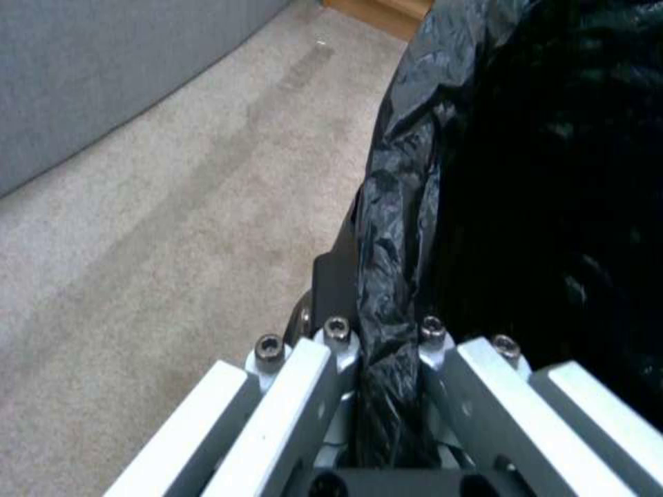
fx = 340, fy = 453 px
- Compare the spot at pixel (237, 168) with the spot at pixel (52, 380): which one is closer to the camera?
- The spot at pixel (52, 380).
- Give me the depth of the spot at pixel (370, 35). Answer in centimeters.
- 92.7 cm.
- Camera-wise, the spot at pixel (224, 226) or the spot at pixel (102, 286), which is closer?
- The spot at pixel (102, 286).
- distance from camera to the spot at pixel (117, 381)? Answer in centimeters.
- 33.6 cm.
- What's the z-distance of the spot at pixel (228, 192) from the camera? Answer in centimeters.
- 50.6 cm.
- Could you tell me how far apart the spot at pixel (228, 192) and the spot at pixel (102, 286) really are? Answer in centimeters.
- 18.9 cm.
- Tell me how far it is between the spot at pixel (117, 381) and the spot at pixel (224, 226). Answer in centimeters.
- 19.3 cm.
